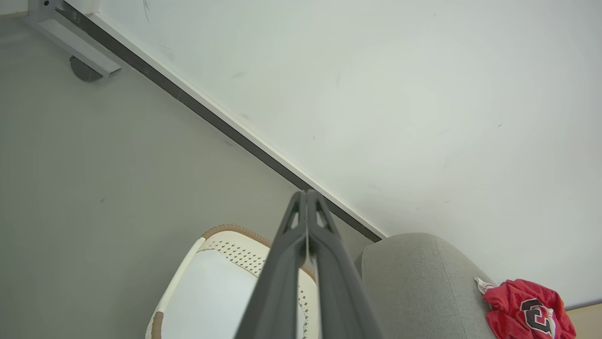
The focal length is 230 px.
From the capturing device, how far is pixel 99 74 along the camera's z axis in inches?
20.86

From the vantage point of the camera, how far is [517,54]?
1.676ft

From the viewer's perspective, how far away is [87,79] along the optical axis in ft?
1.74

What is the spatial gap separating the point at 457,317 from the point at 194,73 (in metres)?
0.89

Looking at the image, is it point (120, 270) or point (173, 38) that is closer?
point (120, 270)

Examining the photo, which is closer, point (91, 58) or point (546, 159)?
point (91, 58)

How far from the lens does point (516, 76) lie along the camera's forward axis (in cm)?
54.1

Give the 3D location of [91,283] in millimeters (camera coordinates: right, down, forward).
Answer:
(-353, 175, 366)

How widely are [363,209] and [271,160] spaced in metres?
0.41

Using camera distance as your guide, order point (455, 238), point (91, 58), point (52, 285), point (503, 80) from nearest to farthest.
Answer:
1. point (52, 285)
2. point (91, 58)
3. point (503, 80)
4. point (455, 238)

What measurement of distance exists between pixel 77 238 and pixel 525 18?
998 mm

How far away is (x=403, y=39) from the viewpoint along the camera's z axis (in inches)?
20.81

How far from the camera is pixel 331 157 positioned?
0.77 metres

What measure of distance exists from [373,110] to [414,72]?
0.13 meters

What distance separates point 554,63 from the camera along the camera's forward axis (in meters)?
0.51

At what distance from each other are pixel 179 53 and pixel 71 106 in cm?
28.6

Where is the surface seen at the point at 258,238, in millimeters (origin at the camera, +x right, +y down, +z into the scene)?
(-84, 115, 450)

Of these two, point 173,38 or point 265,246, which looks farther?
point 173,38

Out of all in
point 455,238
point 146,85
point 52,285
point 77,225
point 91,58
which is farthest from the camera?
point 455,238

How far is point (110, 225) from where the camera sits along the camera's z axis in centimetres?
42.7

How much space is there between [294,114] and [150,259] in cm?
51.4

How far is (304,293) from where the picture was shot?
0.49 metres

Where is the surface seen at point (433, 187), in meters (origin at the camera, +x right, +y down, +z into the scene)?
(0.463, 0.027, 0.797)
